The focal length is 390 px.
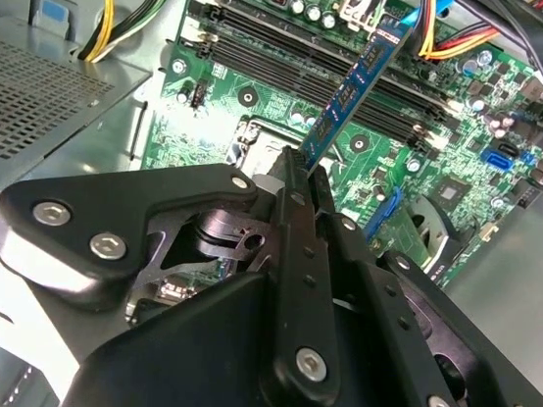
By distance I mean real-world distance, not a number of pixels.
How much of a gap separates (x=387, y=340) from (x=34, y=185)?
78mm

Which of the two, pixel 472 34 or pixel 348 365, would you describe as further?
pixel 472 34

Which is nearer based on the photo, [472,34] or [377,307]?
[377,307]

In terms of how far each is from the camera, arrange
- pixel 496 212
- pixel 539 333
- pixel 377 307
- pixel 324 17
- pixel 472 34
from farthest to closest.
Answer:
1. pixel 496 212
2. pixel 539 333
3. pixel 324 17
4. pixel 472 34
5. pixel 377 307

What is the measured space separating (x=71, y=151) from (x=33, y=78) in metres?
0.053

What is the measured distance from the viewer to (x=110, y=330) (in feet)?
0.230

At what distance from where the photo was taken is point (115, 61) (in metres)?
0.230

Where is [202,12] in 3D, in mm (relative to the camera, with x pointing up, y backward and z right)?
(96, -194, -35)

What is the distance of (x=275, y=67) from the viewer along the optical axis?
0.220 metres

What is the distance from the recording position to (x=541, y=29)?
0.151 metres

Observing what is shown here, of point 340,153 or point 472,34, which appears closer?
point 472,34

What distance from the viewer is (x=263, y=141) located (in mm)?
243

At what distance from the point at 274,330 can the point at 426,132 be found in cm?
19.1

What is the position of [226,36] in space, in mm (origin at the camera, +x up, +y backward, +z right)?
(91, -211, -24)

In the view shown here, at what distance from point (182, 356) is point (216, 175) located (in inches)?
2.36

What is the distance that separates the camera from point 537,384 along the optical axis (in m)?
0.212

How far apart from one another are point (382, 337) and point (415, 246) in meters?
0.145

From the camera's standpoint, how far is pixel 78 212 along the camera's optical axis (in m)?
0.076

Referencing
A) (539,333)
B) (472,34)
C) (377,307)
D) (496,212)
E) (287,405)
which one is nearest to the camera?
(287,405)

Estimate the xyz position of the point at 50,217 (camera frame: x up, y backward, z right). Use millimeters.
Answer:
(-3, -72, -41)

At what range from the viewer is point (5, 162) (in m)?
0.121

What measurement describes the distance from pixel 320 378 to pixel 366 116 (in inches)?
7.60

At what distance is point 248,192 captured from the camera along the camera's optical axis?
117 mm
